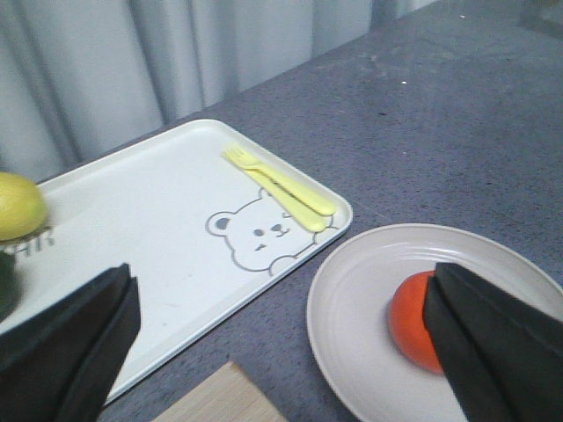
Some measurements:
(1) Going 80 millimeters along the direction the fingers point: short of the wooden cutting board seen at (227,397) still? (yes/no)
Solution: Yes
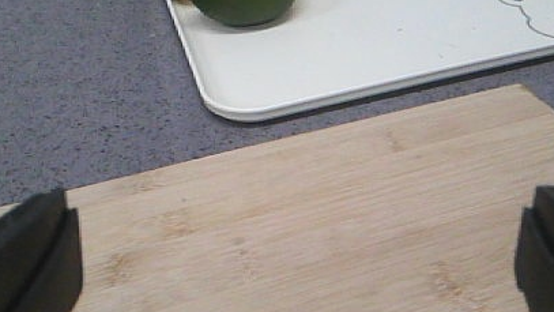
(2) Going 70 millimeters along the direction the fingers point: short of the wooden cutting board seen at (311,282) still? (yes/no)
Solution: Yes
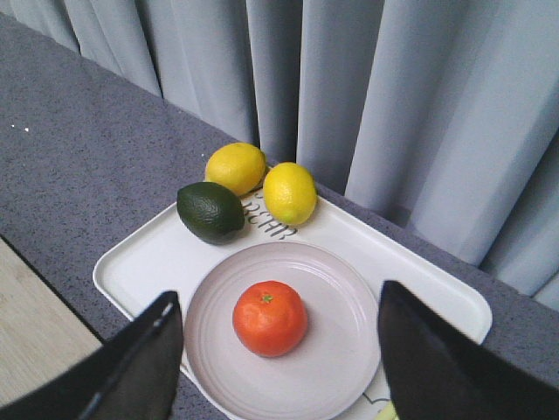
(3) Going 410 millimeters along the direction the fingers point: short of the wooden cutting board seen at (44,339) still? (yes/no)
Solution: No
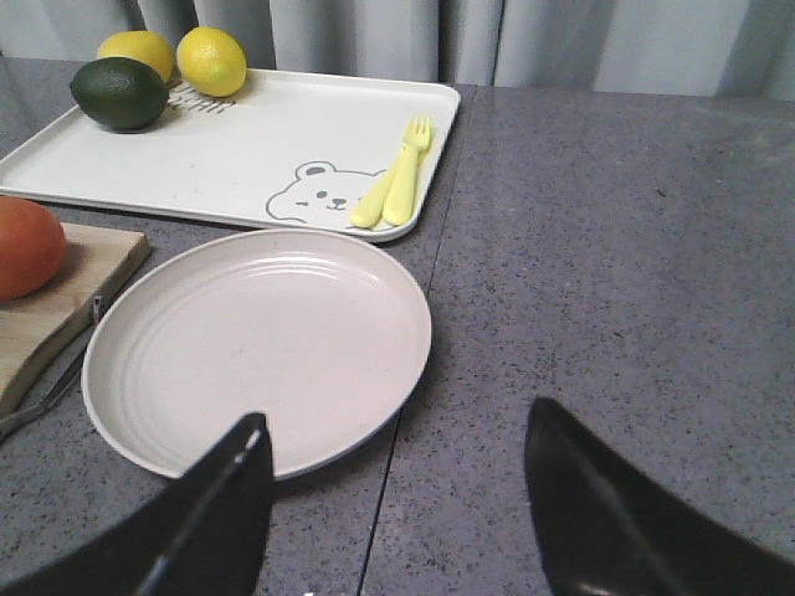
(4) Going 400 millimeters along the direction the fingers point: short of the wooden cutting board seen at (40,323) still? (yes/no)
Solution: No
